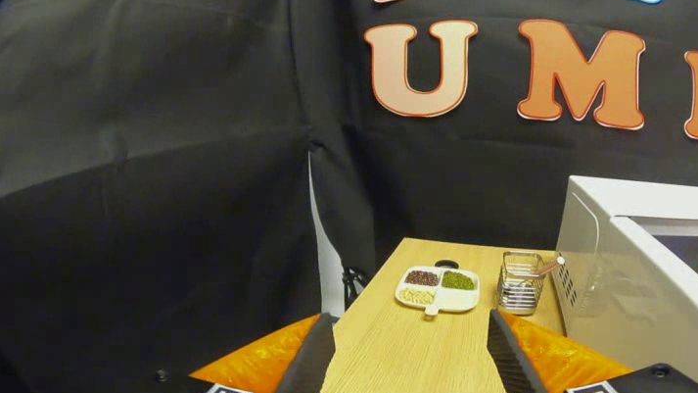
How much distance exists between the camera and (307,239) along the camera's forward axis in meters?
1.074

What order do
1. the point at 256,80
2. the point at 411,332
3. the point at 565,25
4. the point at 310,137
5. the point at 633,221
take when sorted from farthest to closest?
the point at 310,137
the point at 256,80
the point at 565,25
the point at 411,332
the point at 633,221

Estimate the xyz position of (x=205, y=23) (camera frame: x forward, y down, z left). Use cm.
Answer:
(63.7, -49.2, 40.0)

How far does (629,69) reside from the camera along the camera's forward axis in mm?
501

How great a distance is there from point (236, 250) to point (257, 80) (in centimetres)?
53.5

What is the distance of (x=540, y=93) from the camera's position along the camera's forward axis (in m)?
0.649

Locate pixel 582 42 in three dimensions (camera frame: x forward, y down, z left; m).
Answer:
(0.548, -0.459, -0.583)

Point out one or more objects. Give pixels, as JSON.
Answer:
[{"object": "wire basket", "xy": [522, 282]}]

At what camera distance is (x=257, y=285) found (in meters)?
0.843

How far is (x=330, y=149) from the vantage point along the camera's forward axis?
41.45 inches

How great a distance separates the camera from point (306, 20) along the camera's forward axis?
0.933m

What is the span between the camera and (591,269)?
0.326 meters

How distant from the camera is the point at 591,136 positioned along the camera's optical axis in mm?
615

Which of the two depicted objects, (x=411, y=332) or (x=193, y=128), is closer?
(x=411, y=332)

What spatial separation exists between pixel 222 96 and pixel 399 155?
53.9cm

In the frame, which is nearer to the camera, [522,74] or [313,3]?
[522,74]

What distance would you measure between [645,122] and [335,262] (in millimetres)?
1174

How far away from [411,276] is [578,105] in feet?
2.090
